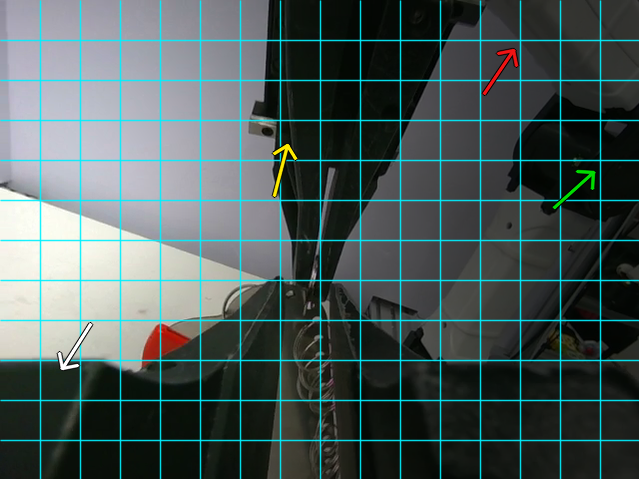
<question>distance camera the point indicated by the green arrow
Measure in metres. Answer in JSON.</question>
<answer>{"result_m": 0.299}</answer>
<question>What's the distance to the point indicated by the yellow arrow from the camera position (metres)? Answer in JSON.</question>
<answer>{"result_m": 0.181}</answer>
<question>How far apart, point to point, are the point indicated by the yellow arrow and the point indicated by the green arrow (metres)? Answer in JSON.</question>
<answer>{"result_m": 0.256}</answer>
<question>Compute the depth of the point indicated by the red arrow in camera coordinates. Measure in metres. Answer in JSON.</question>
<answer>{"result_m": 0.560}</answer>
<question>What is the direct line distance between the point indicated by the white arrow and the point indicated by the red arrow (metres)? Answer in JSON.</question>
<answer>{"result_m": 0.674}</answer>
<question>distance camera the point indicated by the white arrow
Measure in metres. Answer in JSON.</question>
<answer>{"result_m": 0.034}</answer>
